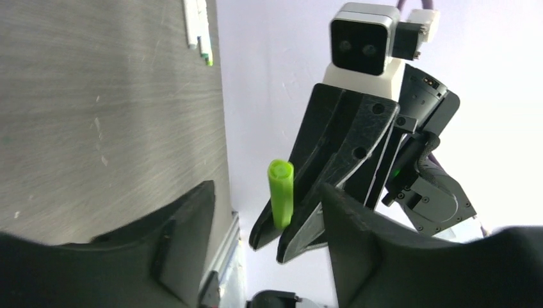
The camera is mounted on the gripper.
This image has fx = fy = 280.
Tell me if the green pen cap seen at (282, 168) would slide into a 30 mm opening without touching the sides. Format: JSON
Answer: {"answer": true}
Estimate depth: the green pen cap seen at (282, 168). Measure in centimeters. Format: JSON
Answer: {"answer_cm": 13.1}
